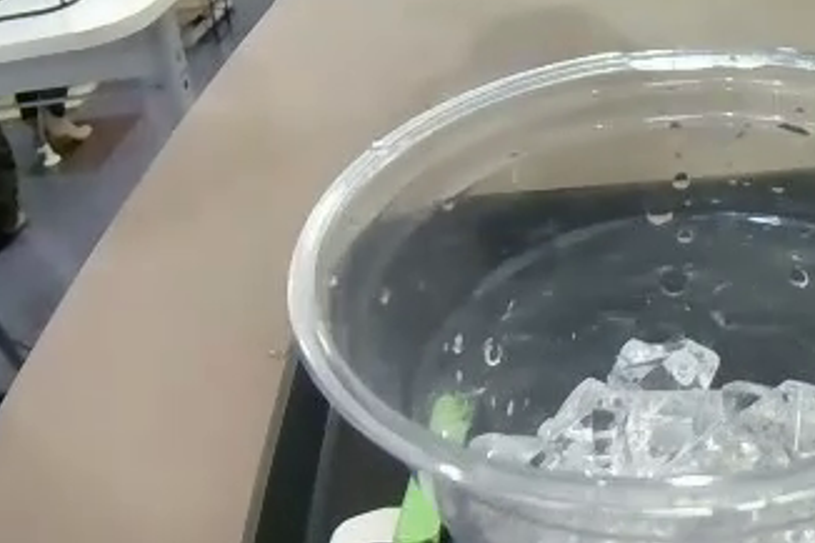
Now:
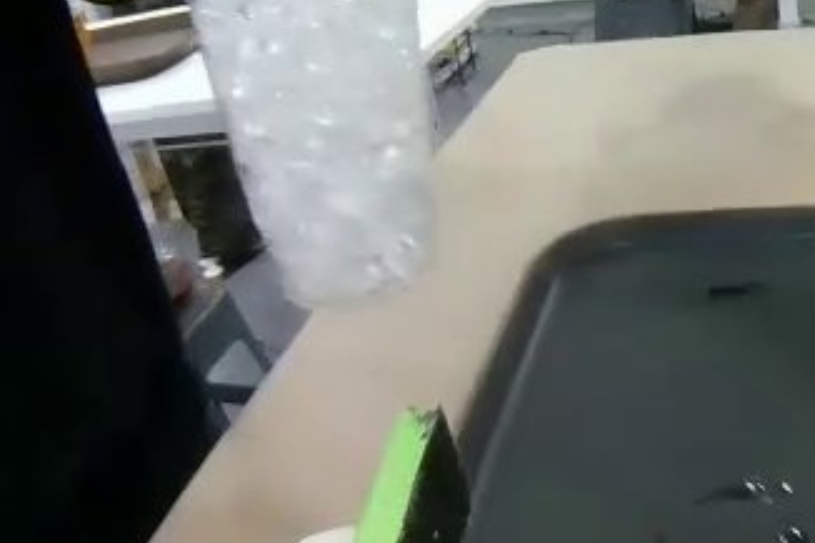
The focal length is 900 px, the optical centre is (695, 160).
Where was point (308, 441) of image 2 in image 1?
out of view
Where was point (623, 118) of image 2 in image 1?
[418, 63]
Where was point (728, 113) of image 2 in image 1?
[552, 54]
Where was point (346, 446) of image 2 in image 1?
out of view
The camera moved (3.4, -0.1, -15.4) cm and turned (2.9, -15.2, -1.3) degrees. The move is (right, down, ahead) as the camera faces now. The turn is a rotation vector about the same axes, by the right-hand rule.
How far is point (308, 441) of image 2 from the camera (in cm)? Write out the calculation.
Match in image 1: out of view, so can't triangulate
Depth by eye ≈ 38.8 cm
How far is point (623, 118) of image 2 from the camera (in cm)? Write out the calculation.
Match in image 1: (418, 63)
Lens distortion: too large to triangulate
Depth by eye ≈ 72.1 cm
